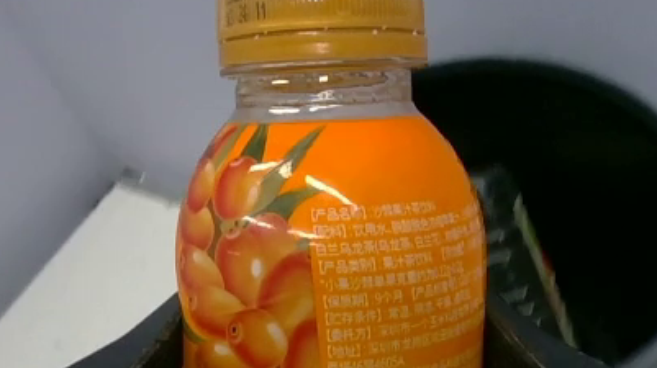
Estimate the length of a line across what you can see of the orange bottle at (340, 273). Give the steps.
Actual size ≈ 5.2 cm
Edges: (177, 273), (484, 273)
Size in pixels = 484 - 177 = 307 px
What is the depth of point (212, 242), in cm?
10.3
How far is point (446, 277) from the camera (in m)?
0.102
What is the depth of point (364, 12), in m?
0.108
